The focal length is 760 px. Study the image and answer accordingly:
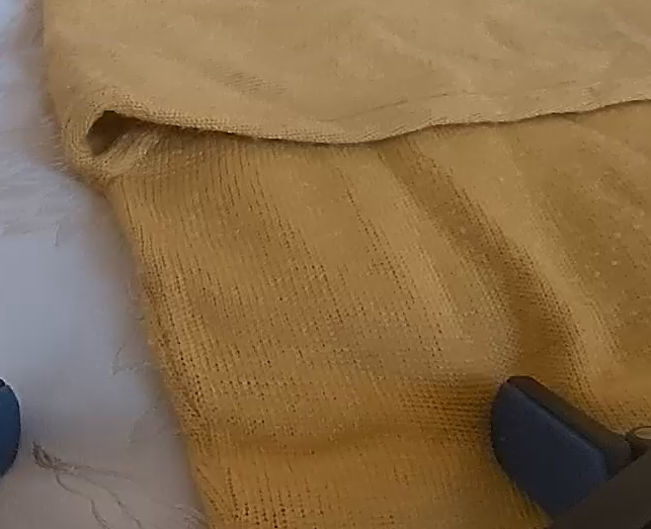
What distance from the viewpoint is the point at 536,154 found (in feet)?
0.59

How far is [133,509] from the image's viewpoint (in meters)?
0.11

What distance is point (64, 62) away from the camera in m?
0.20

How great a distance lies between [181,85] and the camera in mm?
192

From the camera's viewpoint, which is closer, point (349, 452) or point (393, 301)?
point (349, 452)

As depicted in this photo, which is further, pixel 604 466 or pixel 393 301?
pixel 393 301

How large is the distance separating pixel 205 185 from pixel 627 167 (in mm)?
103

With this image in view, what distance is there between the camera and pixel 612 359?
0.13 meters

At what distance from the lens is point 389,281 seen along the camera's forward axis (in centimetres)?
14.5

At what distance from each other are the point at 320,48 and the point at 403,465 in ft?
0.45

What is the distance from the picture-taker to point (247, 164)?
6.74 inches

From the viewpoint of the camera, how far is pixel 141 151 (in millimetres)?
173

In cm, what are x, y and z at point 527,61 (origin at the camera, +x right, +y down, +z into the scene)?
(6.2, -6.0, 21.6)

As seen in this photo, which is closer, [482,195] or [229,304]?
[229,304]

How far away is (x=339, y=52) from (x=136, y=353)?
0.12m

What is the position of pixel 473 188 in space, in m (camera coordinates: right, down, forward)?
(0.034, -0.017, 0.169)

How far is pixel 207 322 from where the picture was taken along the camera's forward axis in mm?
136

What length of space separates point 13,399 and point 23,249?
0.04 metres

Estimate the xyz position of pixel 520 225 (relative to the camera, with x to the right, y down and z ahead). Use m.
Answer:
(0.042, -0.008, 0.158)

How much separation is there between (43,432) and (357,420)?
5.2 centimetres

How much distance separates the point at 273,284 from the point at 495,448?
0.05 metres

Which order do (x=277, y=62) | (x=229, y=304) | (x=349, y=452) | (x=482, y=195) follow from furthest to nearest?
1. (x=277, y=62)
2. (x=482, y=195)
3. (x=229, y=304)
4. (x=349, y=452)

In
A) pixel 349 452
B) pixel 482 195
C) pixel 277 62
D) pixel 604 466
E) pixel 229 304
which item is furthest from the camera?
pixel 277 62
